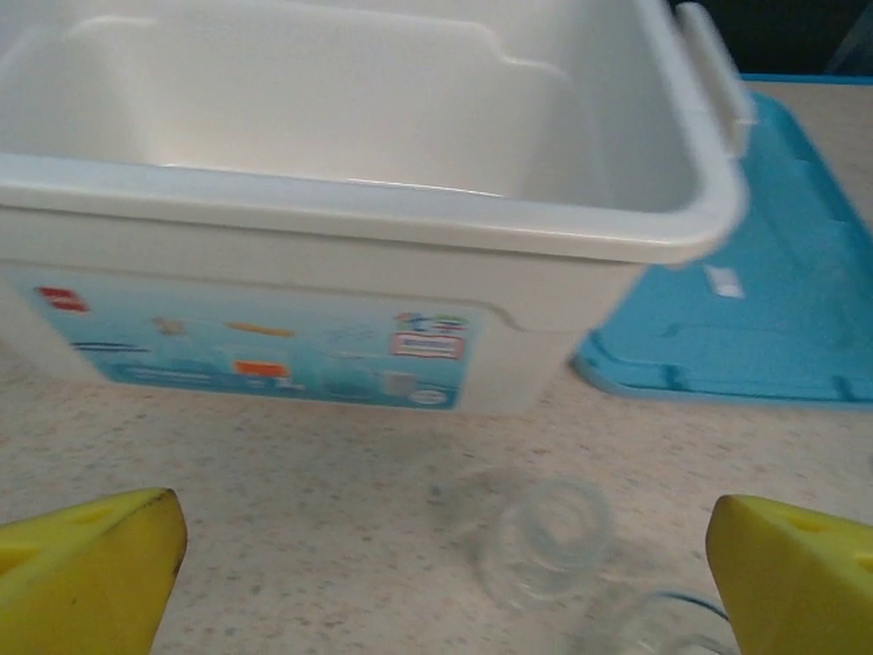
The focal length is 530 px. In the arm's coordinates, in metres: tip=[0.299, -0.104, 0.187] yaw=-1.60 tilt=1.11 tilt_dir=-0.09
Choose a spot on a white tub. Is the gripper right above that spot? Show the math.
White tub: pixel (446, 180)
Spot straight below the gripper: (398, 639)
Offset right in the image ~ 0.019 m
Offset up in the image ~ 0.283 m
Image right, in the arm's axes = (cos(yaw), sin(yaw)) = (cos(-1.60), sin(-1.60)) = (-0.029, -1.000)
Image up, in the arm's axes = (-sin(yaw), cos(yaw)) = (1.000, -0.029)
Move = offset right * image right + offset up * image up = 0.019 * (-0.029, -1.000) + 0.283 * (1.000, -0.029) = (0.282, -0.027) m
Goal = tip + move = (0.299, -0.104) + (0.282, -0.027) = (0.581, -0.131) m
Length of the move = sqrt(0.282**2 + (-0.027)**2) = 0.283 m
Lined up (within 0.02 m)? 0.283 >= 0.02, so no
